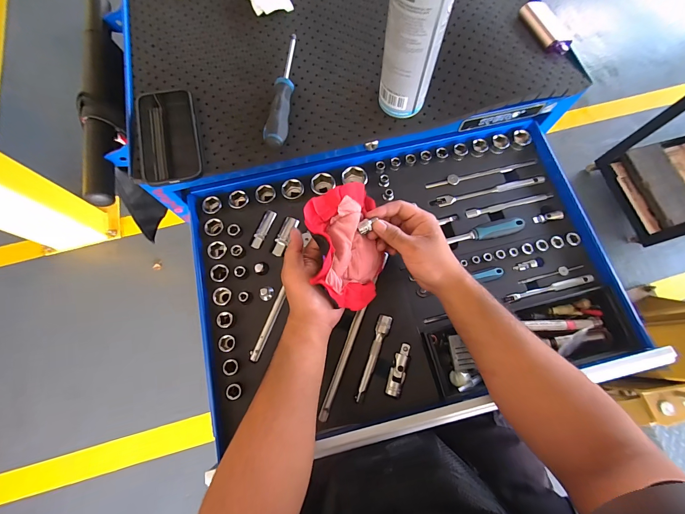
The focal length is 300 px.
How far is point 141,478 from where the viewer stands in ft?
4.96

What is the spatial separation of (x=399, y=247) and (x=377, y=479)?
11.66 inches

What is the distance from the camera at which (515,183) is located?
1.644 ft

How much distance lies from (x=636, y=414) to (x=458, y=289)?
50.77 inches

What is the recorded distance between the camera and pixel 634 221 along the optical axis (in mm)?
1363

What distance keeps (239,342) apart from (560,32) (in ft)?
9.05

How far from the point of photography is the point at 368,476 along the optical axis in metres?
0.39

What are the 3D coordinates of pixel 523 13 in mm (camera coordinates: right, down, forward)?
(283, -379, 472)

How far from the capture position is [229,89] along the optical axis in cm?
46.5

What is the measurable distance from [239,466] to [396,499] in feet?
0.61

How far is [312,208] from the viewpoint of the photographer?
358mm

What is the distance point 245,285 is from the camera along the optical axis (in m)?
0.45

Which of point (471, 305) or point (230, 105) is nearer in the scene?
point (471, 305)

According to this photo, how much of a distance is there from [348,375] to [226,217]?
30.2 centimetres

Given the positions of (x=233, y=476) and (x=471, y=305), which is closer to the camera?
(x=233, y=476)

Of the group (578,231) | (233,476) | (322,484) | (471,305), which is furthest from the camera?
(578,231)

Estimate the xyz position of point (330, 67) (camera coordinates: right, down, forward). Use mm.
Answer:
(-19, -298, 475)

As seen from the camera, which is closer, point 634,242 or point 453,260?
point 453,260

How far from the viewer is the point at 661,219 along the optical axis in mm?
1318

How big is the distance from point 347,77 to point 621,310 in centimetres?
53.0

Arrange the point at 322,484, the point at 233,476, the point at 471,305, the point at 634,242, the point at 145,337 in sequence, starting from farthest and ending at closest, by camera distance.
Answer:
the point at 145,337 → the point at 634,242 → the point at 322,484 → the point at 471,305 → the point at 233,476

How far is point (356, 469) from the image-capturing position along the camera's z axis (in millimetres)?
413

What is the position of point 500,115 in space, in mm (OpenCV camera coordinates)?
(243, -219, 467)
